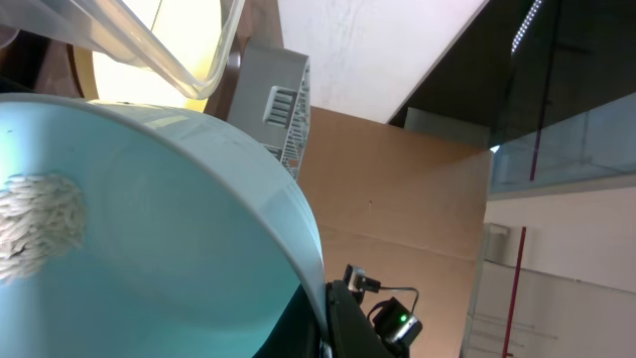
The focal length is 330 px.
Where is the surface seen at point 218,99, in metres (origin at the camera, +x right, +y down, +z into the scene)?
(-0.136, -0.108, 0.446)

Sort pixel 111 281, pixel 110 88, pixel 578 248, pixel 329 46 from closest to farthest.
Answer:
pixel 111 281 < pixel 110 88 < pixel 329 46 < pixel 578 248

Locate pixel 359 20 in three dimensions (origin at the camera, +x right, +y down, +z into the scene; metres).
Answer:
(0.082, -0.315, 0.651)

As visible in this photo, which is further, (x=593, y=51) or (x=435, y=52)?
(x=593, y=51)

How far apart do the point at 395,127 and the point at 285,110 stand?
2.487 feet

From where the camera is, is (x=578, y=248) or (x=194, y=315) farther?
(x=578, y=248)

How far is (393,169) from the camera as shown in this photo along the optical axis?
1.170 meters

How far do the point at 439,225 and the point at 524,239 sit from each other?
2071mm

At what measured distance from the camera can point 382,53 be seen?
75.2 centimetres

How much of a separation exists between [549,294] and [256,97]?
3.163 metres

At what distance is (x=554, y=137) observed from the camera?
88.76 inches

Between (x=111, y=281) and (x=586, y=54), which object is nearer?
(x=111, y=281)

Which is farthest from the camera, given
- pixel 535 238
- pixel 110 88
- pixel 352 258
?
pixel 535 238

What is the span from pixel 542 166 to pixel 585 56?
3.016 feet

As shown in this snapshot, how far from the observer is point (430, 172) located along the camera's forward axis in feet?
3.846

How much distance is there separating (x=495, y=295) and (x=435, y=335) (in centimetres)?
212.8

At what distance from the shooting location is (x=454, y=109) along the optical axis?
1.376m

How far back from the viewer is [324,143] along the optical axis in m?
1.176

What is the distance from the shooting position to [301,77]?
52.1cm

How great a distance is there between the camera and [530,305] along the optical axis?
2.803 meters

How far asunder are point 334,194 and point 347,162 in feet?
0.398

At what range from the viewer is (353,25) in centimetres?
66.9

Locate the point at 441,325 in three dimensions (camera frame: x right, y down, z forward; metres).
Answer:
(0.420, 0.496, 1.100)
